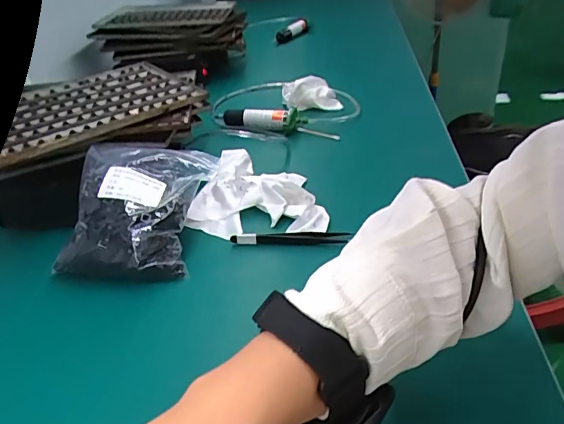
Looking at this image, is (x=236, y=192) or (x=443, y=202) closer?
(x=443, y=202)

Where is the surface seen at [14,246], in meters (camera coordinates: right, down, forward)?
(-0.314, 0.040, 0.543)

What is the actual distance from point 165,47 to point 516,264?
2.576 ft

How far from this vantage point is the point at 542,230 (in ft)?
0.79

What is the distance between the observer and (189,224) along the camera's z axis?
0.51 metres

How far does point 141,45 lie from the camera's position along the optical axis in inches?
34.41

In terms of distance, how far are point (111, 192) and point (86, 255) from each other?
0.06m

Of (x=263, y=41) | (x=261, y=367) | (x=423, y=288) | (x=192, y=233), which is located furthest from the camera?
(x=263, y=41)

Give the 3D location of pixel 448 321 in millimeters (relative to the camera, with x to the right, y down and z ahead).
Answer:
(88, 58, 246)

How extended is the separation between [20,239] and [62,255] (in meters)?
0.14

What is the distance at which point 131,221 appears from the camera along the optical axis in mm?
433

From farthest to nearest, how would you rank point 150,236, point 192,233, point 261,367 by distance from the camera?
point 192,233 → point 150,236 → point 261,367

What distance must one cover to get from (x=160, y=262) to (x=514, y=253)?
0.982 ft

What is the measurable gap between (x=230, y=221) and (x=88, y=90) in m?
0.28

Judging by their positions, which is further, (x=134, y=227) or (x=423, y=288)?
(x=134, y=227)

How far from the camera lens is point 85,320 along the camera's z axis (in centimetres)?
44.6

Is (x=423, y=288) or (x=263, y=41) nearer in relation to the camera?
(x=423, y=288)

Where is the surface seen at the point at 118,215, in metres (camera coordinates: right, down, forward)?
(-0.154, 0.004, 0.434)

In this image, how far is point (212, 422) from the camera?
19.9 centimetres

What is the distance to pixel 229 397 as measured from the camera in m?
0.21

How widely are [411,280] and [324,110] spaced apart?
1.720 feet

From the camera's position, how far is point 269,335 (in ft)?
0.76

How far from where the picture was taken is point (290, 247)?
1.514 feet
